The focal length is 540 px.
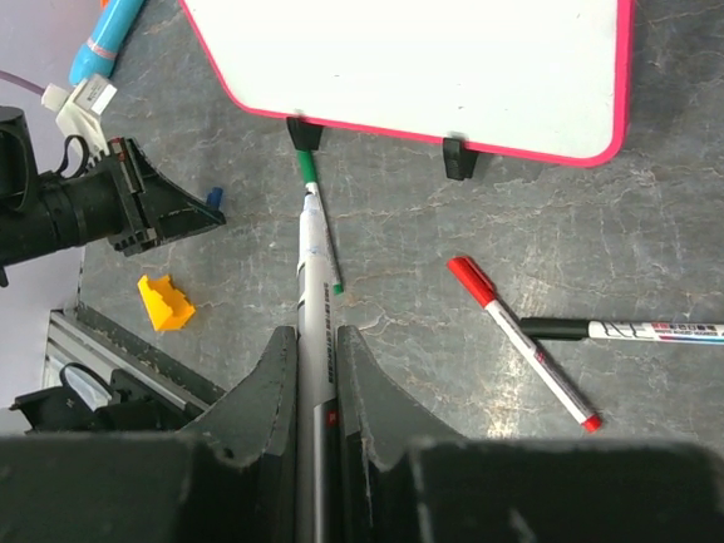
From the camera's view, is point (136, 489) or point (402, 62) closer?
point (136, 489)

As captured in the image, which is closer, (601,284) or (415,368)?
(601,284)

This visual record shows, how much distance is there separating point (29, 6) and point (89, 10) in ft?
0.266

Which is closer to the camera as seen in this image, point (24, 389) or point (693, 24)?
point (693, 24)

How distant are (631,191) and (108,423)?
0.527 metres

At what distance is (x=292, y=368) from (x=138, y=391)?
59.0 centimetres

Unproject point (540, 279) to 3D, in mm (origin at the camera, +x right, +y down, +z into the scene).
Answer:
(116, 5, 362)

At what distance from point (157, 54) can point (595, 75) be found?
53.0cm

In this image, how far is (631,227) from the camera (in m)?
0.330

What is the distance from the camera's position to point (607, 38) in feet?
0.863

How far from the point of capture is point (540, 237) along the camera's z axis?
36.2 centimetres

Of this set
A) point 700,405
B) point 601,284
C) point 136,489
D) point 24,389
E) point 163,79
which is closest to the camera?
point 136,489

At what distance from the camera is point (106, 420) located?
1.830ft

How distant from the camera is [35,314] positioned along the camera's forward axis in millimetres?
787

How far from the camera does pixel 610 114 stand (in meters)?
0.291

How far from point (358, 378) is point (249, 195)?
0.453 meters

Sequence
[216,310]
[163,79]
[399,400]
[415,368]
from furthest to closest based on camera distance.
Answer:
[163,79] > [216,310] > [415,368] > [399,400]

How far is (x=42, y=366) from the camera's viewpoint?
0.811 m

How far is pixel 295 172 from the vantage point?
493 millimetres

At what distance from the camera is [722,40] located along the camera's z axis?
305 millimetres

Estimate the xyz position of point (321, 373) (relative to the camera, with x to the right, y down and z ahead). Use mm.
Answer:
(-9, 22, 119)

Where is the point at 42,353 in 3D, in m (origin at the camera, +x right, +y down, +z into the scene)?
(-0.497, 0.127, 0.807)

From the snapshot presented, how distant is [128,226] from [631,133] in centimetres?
38.3
